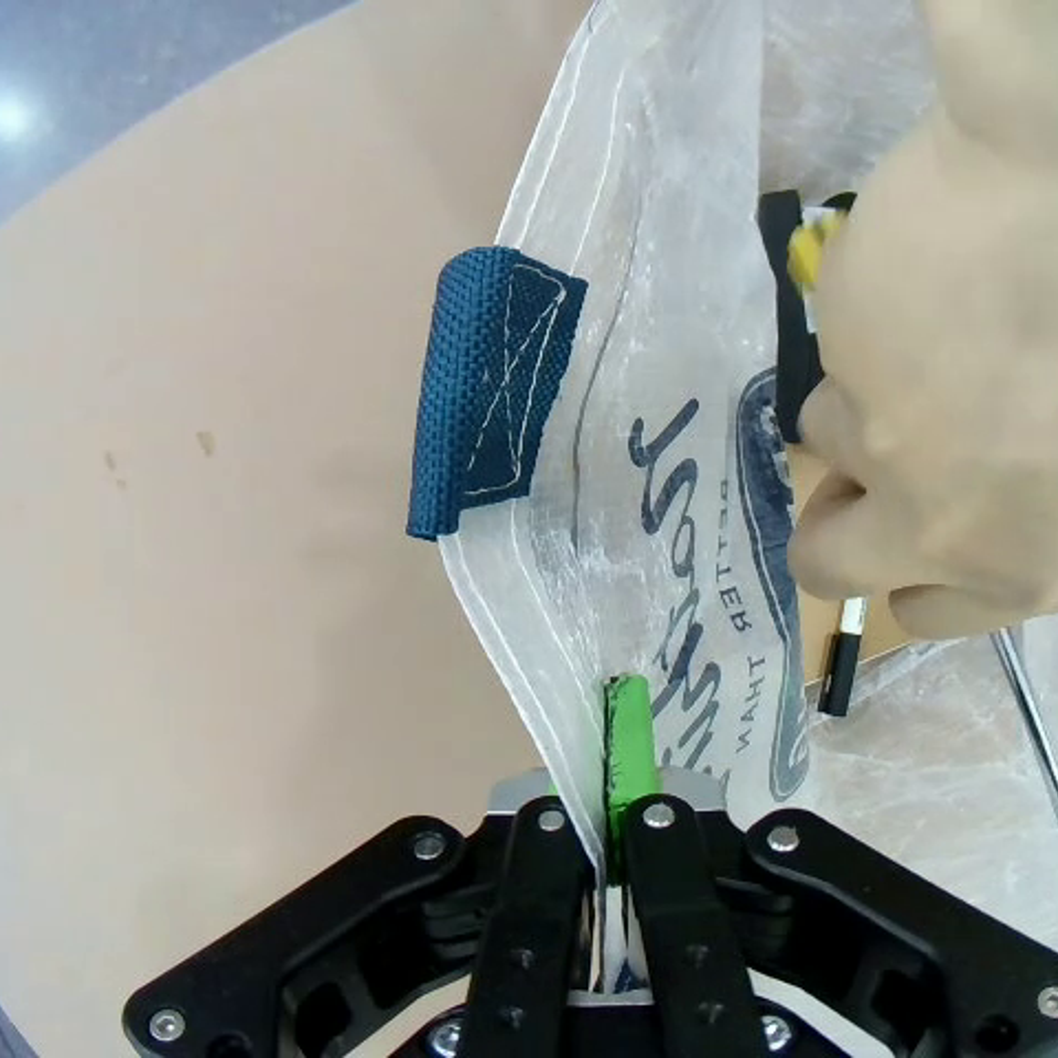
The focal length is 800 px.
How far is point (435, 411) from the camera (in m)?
0.10
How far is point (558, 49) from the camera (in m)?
0.35
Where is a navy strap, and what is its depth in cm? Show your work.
Position in the image: (486, 386)
Edge pixels: (450, 533), (519, 255)
Span in pixels = sqrt((519 - 450)^2 + (533 - 255)^2) = 286 px
Actual span: about 3.9 cm
Depth = focal length * actual span / span in pixels = 800 * 3.9 / 286 = 10.9 cm
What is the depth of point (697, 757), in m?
0.20
